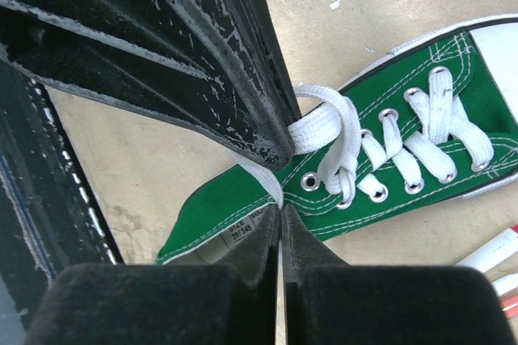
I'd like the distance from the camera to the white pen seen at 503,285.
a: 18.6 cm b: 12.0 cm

a

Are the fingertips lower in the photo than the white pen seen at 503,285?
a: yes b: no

b

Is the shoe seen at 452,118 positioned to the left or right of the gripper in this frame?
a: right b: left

a

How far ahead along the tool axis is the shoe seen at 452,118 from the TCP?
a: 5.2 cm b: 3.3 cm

b

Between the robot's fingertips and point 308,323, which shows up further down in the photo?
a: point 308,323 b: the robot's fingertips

a

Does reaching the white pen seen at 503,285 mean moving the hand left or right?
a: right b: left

a

